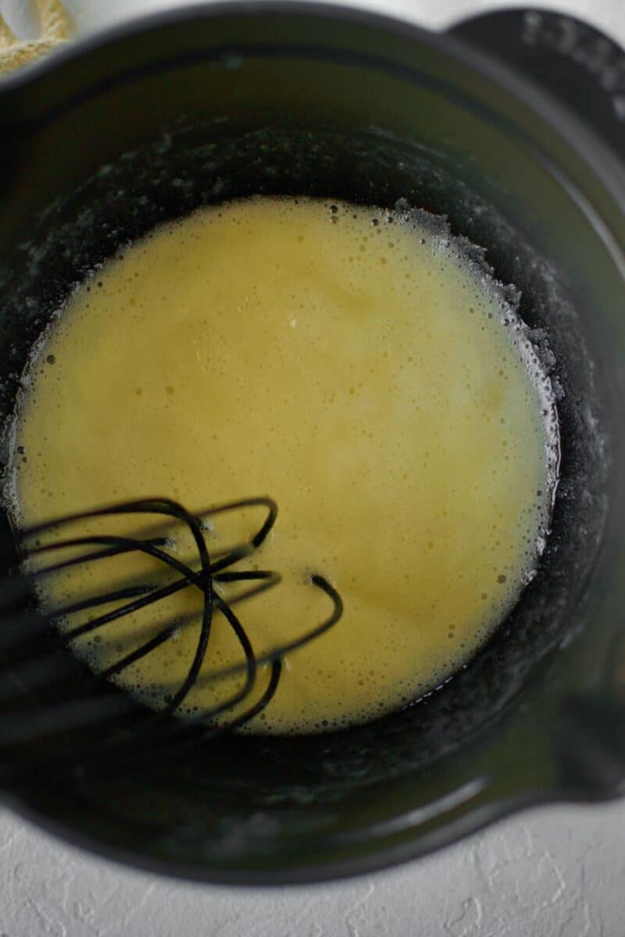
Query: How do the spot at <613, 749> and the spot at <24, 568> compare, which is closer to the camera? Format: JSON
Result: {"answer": "spot at <613, 749>"}
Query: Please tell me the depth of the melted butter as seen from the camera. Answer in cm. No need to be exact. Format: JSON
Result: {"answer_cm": 37}
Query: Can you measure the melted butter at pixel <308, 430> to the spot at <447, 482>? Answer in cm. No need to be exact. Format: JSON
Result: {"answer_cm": 4}
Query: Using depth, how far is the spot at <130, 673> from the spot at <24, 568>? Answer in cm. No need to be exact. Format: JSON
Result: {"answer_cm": 4}
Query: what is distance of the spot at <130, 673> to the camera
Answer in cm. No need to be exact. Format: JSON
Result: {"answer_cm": 37}
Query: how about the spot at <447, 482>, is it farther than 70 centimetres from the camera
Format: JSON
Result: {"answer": false}
